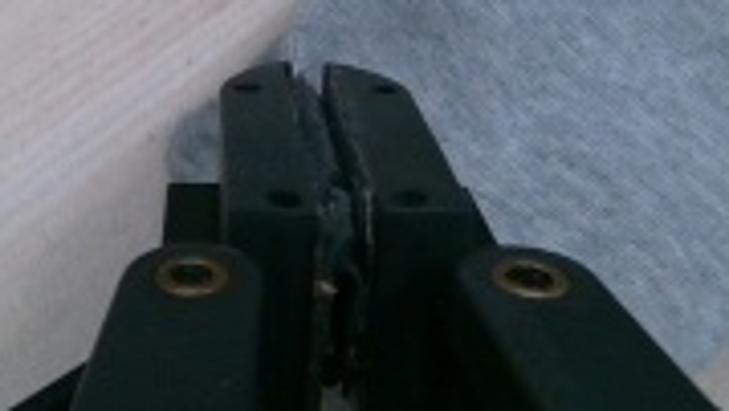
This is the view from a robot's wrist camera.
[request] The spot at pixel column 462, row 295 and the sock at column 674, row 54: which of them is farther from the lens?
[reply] sock at column 674, row 54
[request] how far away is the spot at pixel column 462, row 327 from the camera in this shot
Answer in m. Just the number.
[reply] 0.072
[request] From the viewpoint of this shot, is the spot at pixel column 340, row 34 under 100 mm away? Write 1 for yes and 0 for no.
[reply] 0
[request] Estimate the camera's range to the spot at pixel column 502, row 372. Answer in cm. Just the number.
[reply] 6.6
